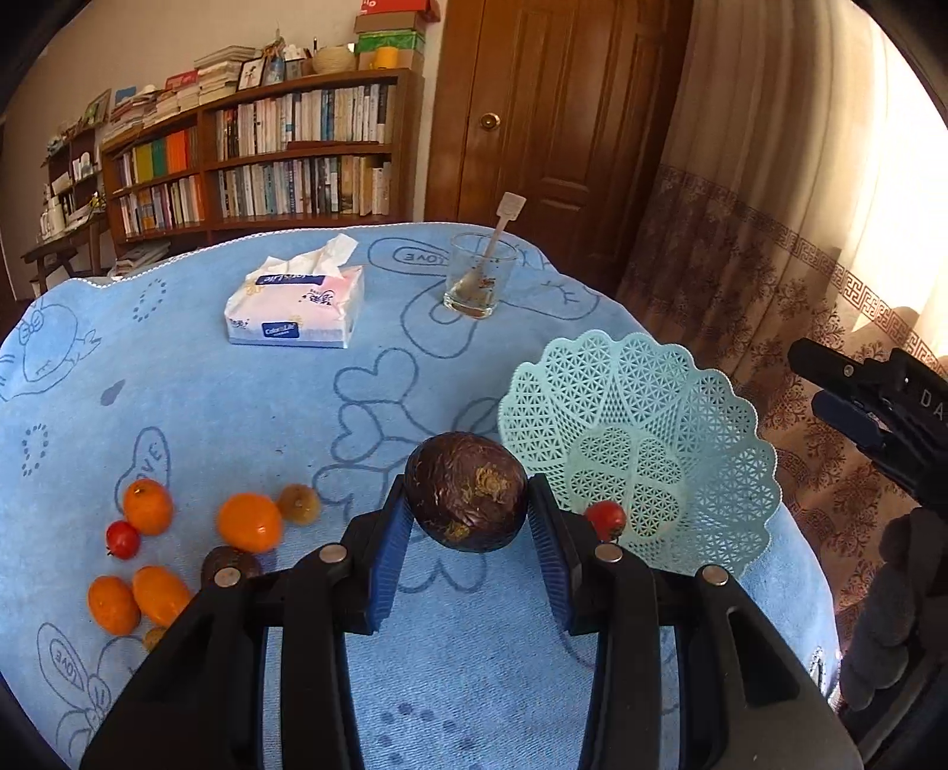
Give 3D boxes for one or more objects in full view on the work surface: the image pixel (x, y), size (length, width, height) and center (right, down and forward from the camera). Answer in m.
orange fruit: [251, 522]; [0.039, 0.030, 0.028]; [-0.131, 0.084, 0.176] m
small brown fruit: [299, 504]; [0.027, 0.020, 0.019]; [-0.105, 0.075, 0.196] m

